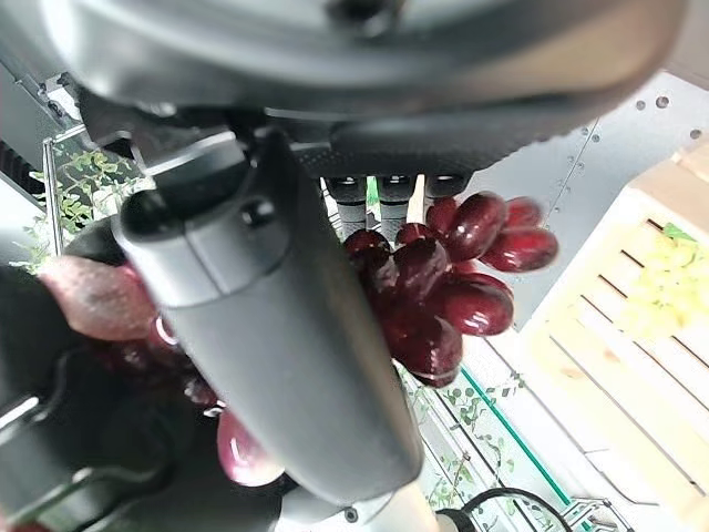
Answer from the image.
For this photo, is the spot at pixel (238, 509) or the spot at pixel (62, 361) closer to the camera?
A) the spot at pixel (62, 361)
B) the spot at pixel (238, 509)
A
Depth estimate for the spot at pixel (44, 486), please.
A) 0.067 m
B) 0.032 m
A
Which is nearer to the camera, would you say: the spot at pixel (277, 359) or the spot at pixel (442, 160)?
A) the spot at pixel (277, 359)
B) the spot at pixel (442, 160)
A
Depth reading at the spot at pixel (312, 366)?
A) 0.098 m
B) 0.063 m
B
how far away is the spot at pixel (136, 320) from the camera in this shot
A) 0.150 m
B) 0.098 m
B
